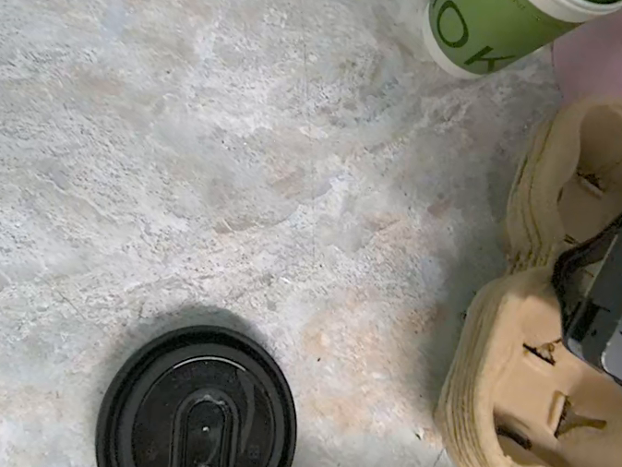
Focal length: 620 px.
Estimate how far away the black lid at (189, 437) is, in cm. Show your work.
Real span ≈ 8.6 cm
Edge pixels: (97, 437), (295, 437)
Apparent span = 295 - 97 = 198 px
Depth = focal length × real span / apparent span = 620 × 8.6 / 198 = 26.9 cm
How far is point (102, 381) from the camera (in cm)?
28.7
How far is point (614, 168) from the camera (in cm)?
37.6
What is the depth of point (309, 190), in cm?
35.2
